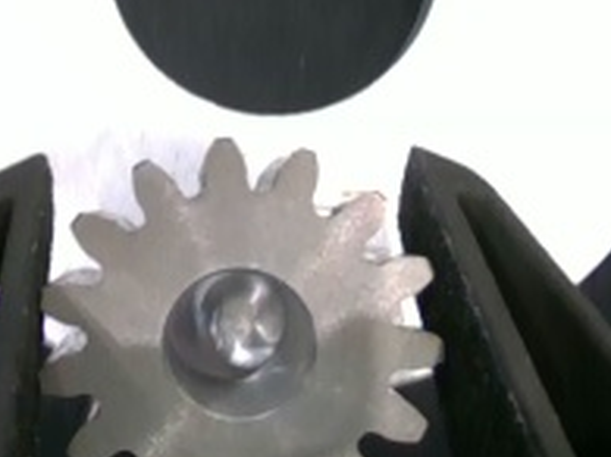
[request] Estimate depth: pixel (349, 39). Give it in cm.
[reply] 16.2 cm
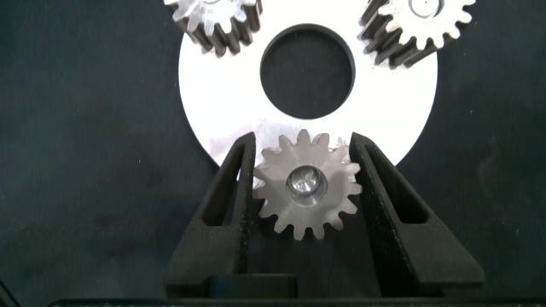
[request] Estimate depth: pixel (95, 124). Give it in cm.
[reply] 15.6 cm
